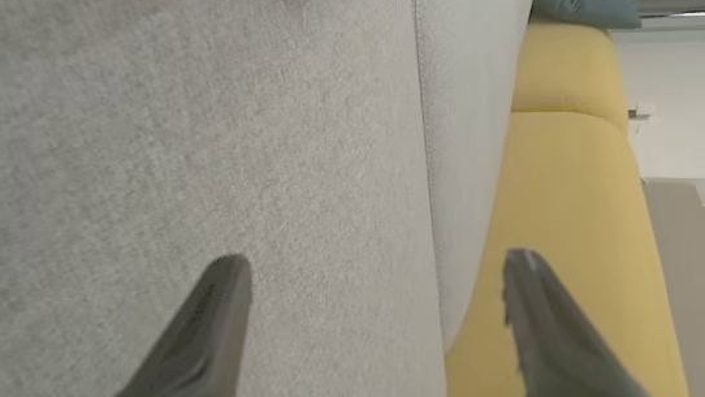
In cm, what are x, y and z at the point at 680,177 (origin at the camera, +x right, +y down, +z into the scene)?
(102.4, -6.5, 194.9)

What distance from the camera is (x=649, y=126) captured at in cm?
230.8

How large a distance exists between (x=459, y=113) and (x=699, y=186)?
1.551 m

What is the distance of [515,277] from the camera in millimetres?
98

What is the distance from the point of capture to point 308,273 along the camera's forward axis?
22.8cm

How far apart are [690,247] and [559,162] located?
49.9 centimetres

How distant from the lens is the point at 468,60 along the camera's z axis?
0.736 meters

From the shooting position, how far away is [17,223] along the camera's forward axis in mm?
119

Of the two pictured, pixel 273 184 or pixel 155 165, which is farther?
pixel 273 184

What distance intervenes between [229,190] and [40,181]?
6.3 cm

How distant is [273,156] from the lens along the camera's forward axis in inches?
7.94

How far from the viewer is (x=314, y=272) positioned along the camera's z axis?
0.232 metres

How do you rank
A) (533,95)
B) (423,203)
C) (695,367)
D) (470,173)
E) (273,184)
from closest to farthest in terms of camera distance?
(273,184) < (423,203) < (470,173) < (695,367) < (533,95)

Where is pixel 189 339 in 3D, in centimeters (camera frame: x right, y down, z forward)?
(-2.2, 1.9, 8.6)

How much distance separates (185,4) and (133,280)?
6.8 cm

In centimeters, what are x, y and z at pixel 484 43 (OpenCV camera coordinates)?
(17.7, -20.7, 85.3)

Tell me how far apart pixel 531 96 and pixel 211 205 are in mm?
1738

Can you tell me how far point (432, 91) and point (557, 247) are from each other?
0.591 metres

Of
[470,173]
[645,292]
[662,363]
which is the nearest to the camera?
[470,173]

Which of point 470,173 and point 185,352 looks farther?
point 470,173

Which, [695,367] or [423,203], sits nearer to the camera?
[423,203]

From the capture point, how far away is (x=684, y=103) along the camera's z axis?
2468 mm

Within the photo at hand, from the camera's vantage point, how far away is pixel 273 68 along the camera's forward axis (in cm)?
20.1
